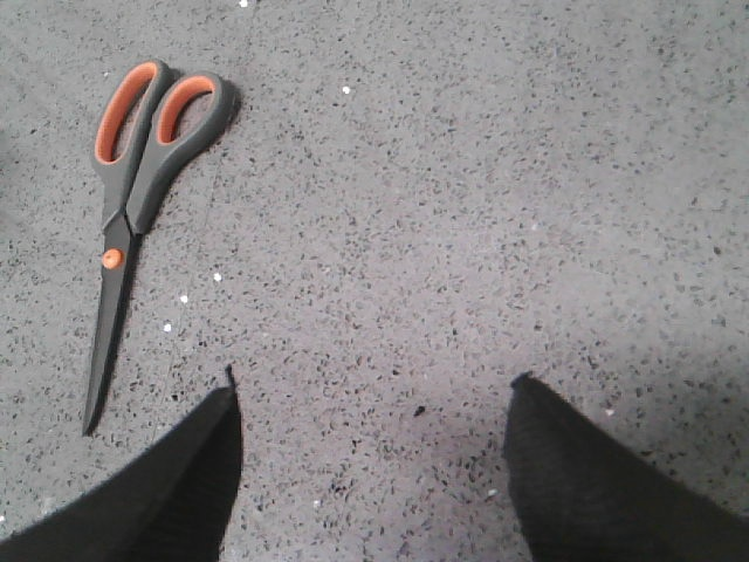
<question>Which horizontal and vertical shift centers the end effector on the scissors at x=138, y=176? In m, please.</question>
<answer>left: 0.12 m, then up: 0.01 m</answer>
<question>0.3 m forward along the gripper axis — would that still leave it short of the scissors at x=138, y=176?</question>
<answer>no</answer>
